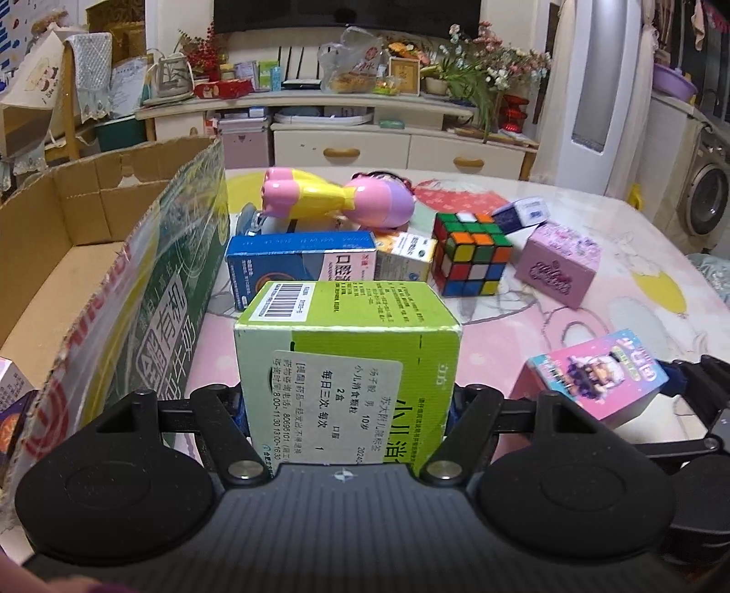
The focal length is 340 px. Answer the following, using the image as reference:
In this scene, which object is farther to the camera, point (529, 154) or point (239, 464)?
point (529, 154)

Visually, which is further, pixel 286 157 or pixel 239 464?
pixel 286 157

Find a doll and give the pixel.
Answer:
[337,200]

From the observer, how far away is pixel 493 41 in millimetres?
1027

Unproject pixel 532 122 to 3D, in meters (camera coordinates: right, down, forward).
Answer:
(0.797, -0.766, 1.218)

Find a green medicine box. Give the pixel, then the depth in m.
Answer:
(346,365), 0.102 m

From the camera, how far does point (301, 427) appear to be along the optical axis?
106 millimetres

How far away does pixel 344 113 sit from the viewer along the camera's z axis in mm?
1185

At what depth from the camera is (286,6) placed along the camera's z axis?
103.9cm

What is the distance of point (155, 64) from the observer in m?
1.048

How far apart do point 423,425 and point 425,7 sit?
60.92 inches

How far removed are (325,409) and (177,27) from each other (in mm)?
1736

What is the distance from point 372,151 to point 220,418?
1.260 meters

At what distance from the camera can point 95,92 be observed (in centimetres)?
95.3

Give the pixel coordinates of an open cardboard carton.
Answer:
(91,256)

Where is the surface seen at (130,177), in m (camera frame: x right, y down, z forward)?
(-0.235, -0.128, 0.297)

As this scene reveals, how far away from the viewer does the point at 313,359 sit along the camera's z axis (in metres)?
0.102

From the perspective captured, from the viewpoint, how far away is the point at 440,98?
3.986 ft

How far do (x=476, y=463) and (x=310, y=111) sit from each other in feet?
4.464
